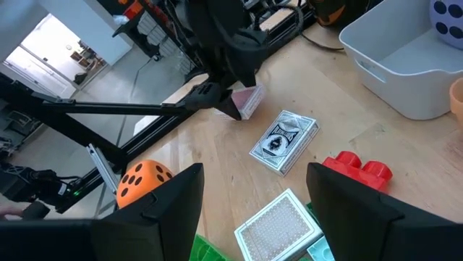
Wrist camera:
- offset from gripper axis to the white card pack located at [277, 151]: Right 0.053 metres, down 0.087 metres.
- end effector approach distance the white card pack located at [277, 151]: 0.205 metres.
